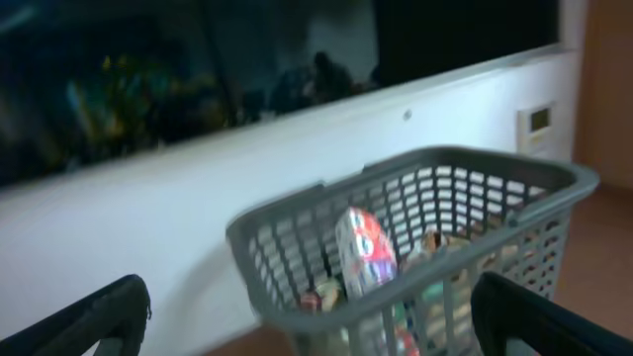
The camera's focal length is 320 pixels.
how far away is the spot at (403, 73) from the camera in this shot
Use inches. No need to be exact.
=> 27 in
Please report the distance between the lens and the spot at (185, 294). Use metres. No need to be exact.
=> 0.59 m
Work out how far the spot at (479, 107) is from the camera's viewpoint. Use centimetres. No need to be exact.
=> 76 cm
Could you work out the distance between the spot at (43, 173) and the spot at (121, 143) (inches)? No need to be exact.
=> 5 in
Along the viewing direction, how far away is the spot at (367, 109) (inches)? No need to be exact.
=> 26 in
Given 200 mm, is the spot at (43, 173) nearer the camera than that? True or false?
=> false
